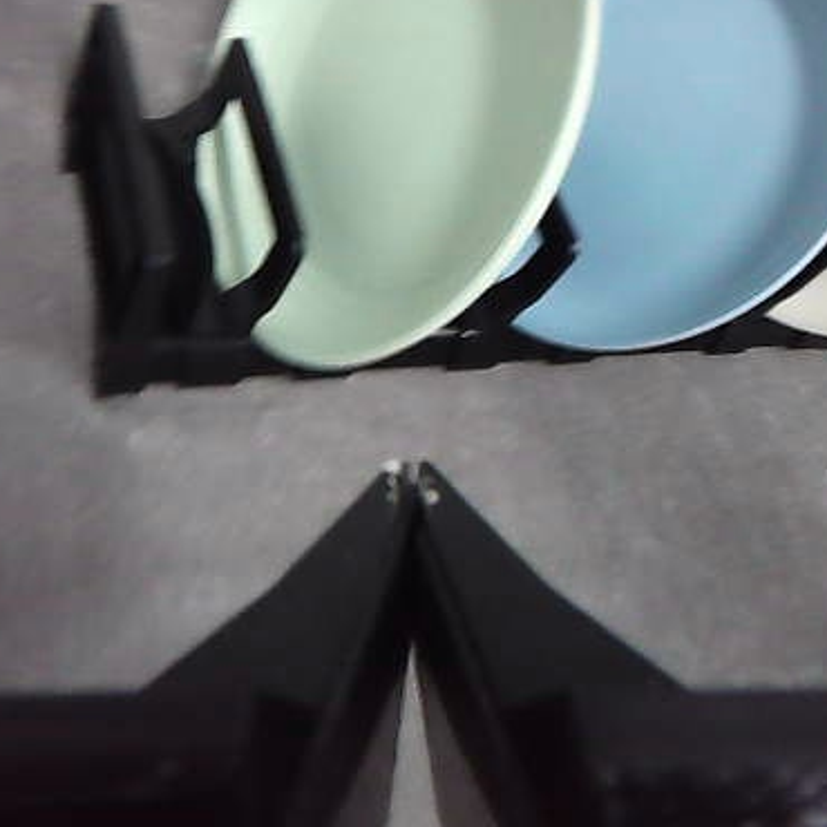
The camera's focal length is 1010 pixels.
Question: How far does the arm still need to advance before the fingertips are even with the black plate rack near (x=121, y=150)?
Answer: 22.1 centimeters

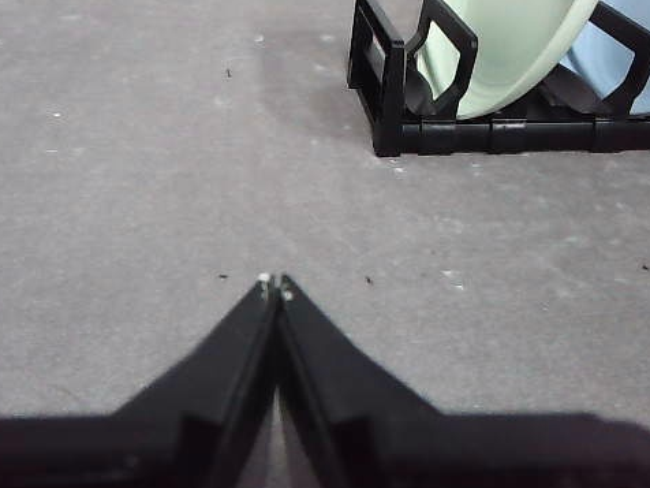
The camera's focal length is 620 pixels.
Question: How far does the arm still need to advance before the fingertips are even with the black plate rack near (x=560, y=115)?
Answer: 30.8 centimeters

